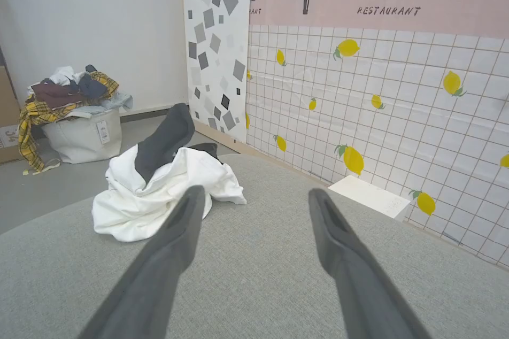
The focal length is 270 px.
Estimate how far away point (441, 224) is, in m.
0.788
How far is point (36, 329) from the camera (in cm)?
23.9
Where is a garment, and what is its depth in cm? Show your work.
Position in the image: (133, 206)
Edge pixels: (92, 209), (220, 164)
Apparent span = √((220 − 92)² + (209 − 164)²) = 136 px
Real span ≈ 18.2 cm
Distance from the camera = focal length × real span ÷ apparent span = 270 × 18.2 ÷ 136 = 36.1 cm
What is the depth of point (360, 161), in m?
0.932
